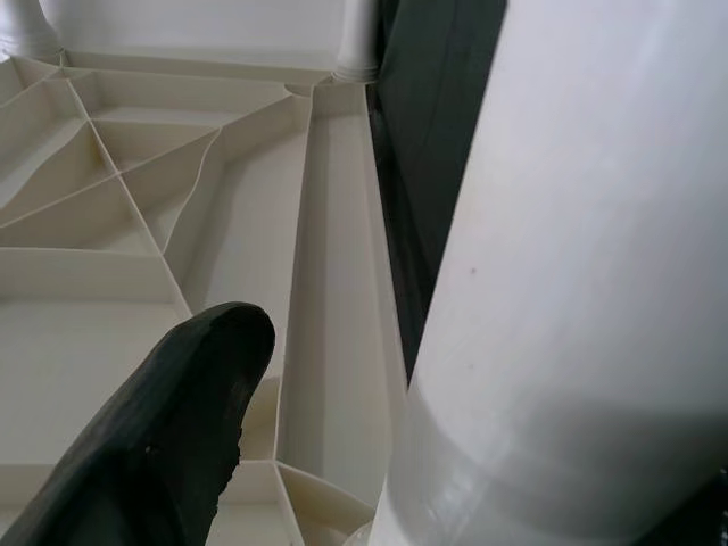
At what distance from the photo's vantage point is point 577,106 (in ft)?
0.242

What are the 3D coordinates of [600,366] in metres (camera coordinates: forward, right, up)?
(0.062, 0.032, -0.013)

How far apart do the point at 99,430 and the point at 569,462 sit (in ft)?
0.209

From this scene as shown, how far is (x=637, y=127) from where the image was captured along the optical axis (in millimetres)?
68

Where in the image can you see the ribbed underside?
[138, 170]

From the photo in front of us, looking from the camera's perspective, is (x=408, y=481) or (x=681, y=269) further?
(x=408, y=481)

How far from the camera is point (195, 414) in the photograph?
0.228 feet

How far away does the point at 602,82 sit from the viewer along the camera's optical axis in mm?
70

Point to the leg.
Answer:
(569, 284)

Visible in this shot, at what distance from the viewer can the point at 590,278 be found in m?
0.075

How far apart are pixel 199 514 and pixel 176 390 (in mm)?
22

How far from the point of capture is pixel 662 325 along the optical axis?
0.179ft

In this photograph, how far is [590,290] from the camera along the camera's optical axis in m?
0.075

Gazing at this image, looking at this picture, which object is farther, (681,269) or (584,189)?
(584,189)

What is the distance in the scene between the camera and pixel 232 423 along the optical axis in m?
0.078

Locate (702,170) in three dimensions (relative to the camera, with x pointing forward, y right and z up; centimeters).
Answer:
(6.6, 4.8, 1.4)

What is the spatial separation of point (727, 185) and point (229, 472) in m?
0.090

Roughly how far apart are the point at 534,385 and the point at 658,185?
1.40 inches
